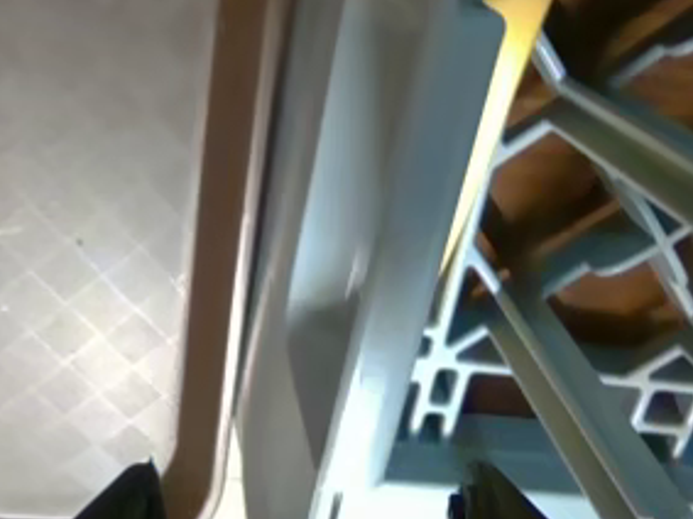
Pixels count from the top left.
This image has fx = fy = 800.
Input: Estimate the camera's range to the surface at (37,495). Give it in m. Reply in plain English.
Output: Approximately 0.224 m.
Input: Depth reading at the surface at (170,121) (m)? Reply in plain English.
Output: Its depth is about 0.183 m.
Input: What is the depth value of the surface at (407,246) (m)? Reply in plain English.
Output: Its depth is about 0.110 m.
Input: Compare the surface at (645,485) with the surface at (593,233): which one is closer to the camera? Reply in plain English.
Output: The surface at (645,485) is nearer.
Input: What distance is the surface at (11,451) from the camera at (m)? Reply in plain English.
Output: That's 0.217 m.
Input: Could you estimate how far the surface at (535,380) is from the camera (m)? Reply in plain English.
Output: Around 0.190 m.
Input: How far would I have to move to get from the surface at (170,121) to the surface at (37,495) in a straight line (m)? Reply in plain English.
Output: I get 0.118 m.
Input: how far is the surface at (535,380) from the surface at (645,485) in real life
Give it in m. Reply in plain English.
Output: I get 0.037 m.
